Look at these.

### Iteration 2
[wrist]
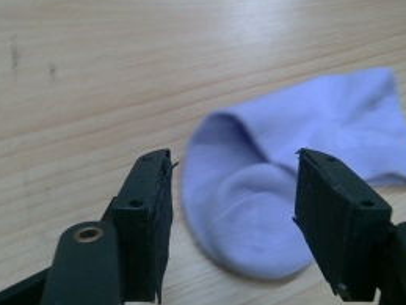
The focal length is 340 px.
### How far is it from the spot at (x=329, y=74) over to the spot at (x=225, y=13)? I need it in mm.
87


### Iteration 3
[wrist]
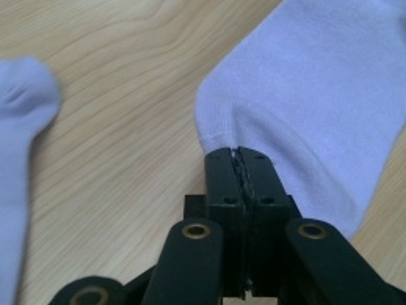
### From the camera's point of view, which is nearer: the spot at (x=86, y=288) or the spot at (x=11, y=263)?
spot at (x=86, y=288)

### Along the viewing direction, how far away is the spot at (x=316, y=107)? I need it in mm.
150

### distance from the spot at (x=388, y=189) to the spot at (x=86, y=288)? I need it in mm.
165


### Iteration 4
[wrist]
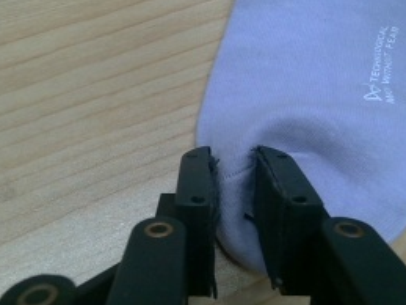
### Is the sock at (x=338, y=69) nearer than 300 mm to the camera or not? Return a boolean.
true


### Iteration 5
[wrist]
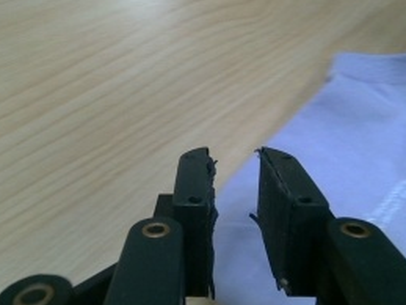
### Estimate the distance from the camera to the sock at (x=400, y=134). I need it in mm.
185

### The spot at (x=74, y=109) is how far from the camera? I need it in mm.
182

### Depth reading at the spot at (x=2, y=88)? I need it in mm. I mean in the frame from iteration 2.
193

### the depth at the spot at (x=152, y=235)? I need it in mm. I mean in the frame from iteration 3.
157

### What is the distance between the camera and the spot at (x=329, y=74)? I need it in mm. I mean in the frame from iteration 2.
221

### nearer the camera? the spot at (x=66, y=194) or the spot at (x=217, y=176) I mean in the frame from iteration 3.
spot at (x=217, y=176)

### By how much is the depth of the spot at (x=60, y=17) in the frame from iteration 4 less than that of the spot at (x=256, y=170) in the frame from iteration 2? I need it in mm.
26

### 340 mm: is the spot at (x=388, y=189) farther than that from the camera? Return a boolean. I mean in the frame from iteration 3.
false

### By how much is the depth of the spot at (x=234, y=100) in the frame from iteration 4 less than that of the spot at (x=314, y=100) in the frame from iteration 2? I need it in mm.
73

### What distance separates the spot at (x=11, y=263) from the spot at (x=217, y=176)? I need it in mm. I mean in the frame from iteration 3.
107

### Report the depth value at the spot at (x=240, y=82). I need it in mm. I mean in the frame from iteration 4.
127

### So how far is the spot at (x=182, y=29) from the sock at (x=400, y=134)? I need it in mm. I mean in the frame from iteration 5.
143

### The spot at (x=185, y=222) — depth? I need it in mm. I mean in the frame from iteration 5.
77

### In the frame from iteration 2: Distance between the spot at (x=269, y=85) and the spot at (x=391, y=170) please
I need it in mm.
84

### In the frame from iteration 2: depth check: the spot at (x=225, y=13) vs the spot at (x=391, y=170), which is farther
spot at (x=225, y=13)

